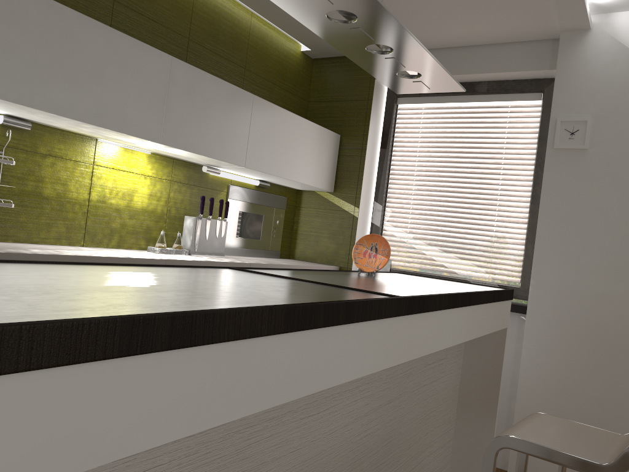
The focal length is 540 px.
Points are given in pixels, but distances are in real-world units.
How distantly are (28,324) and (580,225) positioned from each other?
312 centimetres

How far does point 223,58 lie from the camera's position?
3.43 metres

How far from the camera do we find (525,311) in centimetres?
329

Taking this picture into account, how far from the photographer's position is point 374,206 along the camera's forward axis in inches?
161

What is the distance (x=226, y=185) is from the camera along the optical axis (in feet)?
11.7

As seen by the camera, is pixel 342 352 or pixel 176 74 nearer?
pixel 342 352

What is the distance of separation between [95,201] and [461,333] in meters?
1.87

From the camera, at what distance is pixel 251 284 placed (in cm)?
140

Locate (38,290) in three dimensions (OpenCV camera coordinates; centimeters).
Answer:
(-45, 9, 88)

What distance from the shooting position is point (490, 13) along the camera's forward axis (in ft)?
10.2

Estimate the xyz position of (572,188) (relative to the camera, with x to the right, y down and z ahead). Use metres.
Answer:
(1.49, -0.27, 3.15)

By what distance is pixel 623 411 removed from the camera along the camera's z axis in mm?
2944

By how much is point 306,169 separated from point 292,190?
50 centimetres

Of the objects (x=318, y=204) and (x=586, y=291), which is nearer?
(x=586, y=291)

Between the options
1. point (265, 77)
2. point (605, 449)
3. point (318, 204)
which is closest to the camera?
point (605, 449)

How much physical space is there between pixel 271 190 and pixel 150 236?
1159 mm

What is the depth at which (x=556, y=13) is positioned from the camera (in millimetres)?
3016

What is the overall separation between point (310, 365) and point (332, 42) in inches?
50.9

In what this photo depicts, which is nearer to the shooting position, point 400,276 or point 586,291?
point 400,276

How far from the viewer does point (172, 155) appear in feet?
10.0

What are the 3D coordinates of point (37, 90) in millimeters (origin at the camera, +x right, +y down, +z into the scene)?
(-1068, -560, 2098)

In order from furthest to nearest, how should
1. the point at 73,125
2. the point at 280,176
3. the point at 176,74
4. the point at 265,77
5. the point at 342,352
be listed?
the point at 265,77 → the point at 280,176 → the point at 176,74 → the point at 73,125 → the point at 342,352

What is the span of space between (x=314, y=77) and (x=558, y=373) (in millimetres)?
2713
